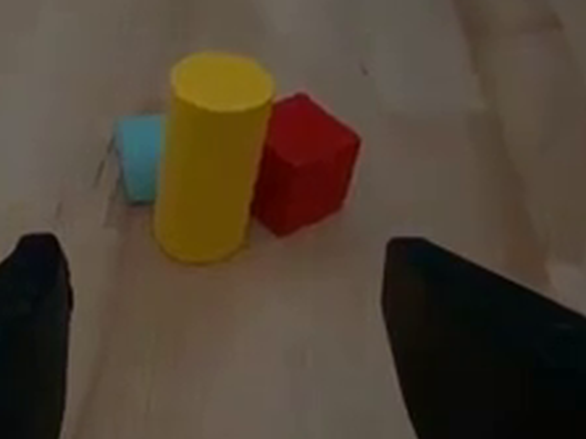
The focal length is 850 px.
<question>Check the photo: how much farther is point 122,85 than the light-blue block at 140,156 (inches)? A rough figure will do.</question>
<answer>2</answer>
<question>Please verify whether the lens is less than 17 inches from point 143,371. Return a boolean.</question>
<answer>True</answer>
<question>What is the distance between the light-blue block at 140,156 and the yellow cylinder at 214,153, measured point to point (inches)? A rough figure will do.</question>
<answer>2</answer>
<question>Compute the depth of the yellow cylinder at 214,153 in camera coordinates. (in inches) A rough figure will do.</question>
<answer>9</answer>
<question>Along the viewing direction, how far away is the red block at 303,161 (inches)? A rough figure will do.</question>
<answer>10</answer>
